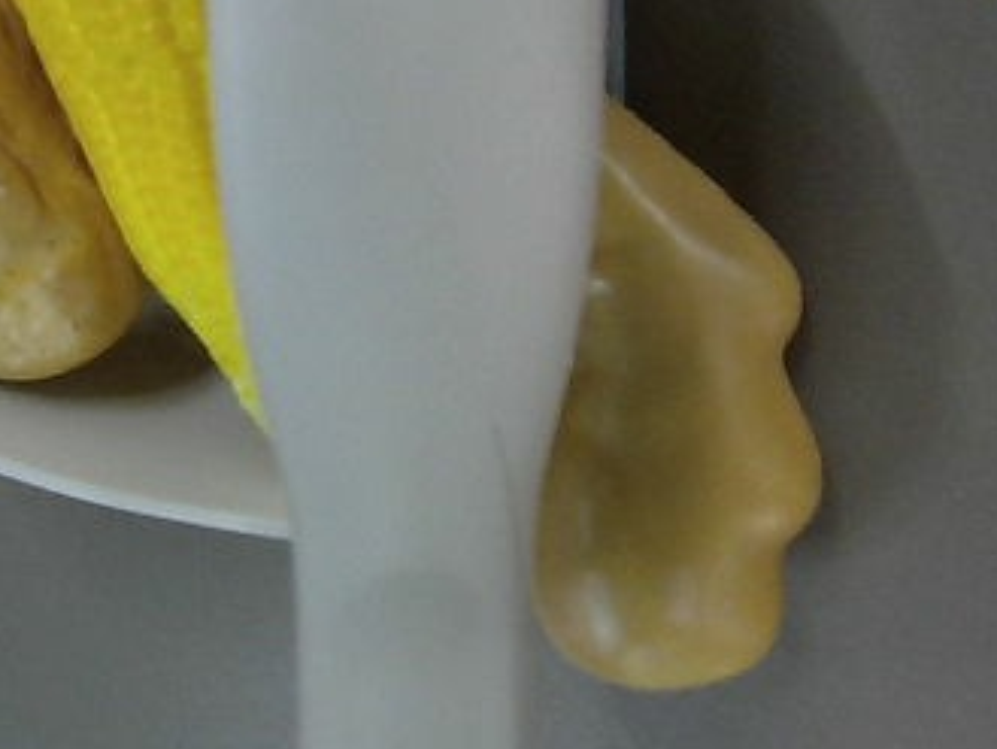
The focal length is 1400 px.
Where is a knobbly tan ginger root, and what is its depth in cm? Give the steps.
Location: (683, 416)
Endpoints: (648, 689), (732, 202)
Size in the image = sqrt((732 - 648)^2 + (689 - 202)^2) = 494 px
Real size: about 6.8 cm
Distance from the camera = focal length * real size / size in the image = 1400 * 6.8 / 494 = 19.3 cm
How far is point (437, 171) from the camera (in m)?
0.11
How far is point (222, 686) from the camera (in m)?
0.29
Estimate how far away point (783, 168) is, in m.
0.20
